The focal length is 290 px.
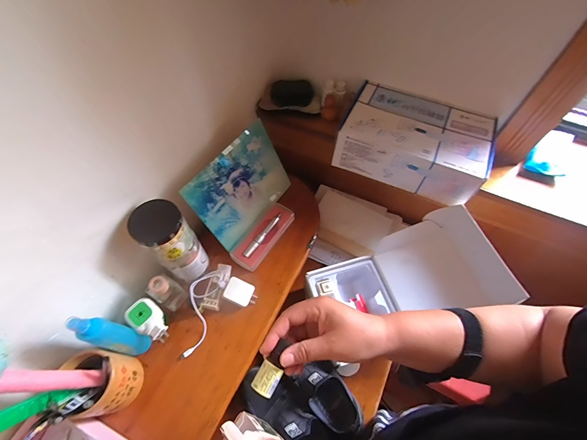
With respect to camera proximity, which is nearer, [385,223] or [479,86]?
[479,86]

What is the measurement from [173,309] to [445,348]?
1.699 ft

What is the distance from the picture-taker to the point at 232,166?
63.8 centimetres

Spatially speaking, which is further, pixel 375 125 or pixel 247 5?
pixel 247 5

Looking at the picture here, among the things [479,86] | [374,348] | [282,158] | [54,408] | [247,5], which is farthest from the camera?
[282,158]

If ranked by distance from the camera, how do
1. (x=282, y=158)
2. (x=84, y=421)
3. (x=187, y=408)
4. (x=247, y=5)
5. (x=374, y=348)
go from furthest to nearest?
(x=282, y=158), (x=247, y=5), (x=187, y=408), (x=84, y=421), (x=374, y=348)

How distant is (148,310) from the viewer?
0.534 meters

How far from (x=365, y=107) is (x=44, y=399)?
0.772 m

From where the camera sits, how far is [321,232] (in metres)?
0.827

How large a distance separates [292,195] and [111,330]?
1.584 feet

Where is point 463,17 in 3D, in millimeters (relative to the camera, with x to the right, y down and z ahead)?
(261, -311, 445)

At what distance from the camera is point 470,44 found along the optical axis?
494 millimetres

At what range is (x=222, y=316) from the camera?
2.013 feet

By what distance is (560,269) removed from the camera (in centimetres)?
77.0

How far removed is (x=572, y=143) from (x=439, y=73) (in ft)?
1.666

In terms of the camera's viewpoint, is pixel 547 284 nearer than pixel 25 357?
No

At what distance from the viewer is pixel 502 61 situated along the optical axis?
0.515m

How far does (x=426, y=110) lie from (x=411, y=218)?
328 millimetres

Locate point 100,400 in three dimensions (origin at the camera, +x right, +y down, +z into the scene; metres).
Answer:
(-0.302, 0.283, 0.453)

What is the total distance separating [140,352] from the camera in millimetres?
563

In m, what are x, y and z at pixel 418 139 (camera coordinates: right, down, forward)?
(0.273, -0.176, 0.632)

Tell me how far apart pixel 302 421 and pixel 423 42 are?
2.538ft

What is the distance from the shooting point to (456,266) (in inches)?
27.46
